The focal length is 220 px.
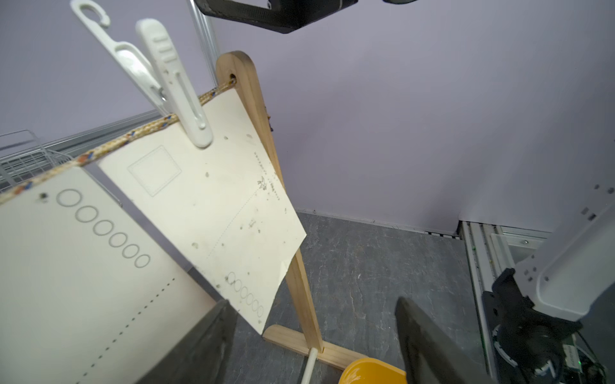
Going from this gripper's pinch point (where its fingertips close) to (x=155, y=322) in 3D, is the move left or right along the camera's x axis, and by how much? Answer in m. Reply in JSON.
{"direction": "left", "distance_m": 0.080}

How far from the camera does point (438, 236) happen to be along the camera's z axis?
1.918 feet

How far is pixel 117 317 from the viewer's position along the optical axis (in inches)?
3.89

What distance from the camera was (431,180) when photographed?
59.0cm

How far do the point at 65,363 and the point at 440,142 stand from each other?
2.096 ft

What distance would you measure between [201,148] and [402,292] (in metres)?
0.497

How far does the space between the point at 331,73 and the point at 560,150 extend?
0.525 metres

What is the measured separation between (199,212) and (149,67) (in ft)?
0.263

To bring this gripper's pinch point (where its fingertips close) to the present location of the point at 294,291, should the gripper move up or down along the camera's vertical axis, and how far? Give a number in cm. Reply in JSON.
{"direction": "down", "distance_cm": 8.2}

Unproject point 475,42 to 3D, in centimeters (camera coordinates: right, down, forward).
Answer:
(32.1, -26.7, 41.8)

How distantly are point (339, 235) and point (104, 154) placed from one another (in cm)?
59.9

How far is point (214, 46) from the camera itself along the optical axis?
2.015 ft

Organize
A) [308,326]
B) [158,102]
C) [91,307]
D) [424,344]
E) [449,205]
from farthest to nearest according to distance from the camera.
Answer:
[449,205] → [308,326] → [158,102] → [91,307] → [424,344]

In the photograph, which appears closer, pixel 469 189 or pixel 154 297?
pixel 154 297

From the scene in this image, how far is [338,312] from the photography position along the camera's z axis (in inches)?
18.20

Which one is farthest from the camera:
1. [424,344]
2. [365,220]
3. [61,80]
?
[365,220]

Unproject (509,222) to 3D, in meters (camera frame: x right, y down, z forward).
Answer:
(0.532, 0.083, 0.574)

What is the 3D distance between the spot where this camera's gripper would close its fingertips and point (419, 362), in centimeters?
4.5

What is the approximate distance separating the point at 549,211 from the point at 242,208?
2.411 ft

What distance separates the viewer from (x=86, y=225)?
87 millimetres

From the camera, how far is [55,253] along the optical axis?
0.081 metres

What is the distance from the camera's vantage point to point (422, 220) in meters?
0.658

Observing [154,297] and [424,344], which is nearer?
[424,344]

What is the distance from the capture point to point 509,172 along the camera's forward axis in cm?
51.6

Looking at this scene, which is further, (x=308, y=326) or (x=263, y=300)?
(x=308, y=326)

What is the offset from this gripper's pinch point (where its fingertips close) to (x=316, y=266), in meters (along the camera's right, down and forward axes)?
(0.016, 0.140, 0.472)

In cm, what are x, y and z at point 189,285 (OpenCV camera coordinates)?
(-7.1, 5.3, 12.7)
